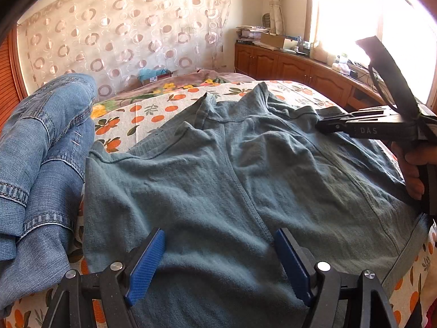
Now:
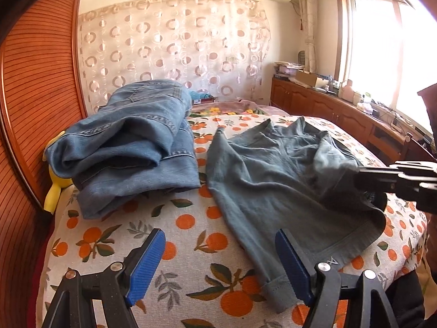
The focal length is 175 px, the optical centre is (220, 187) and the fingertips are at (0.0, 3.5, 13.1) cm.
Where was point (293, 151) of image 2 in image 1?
[241, 148]
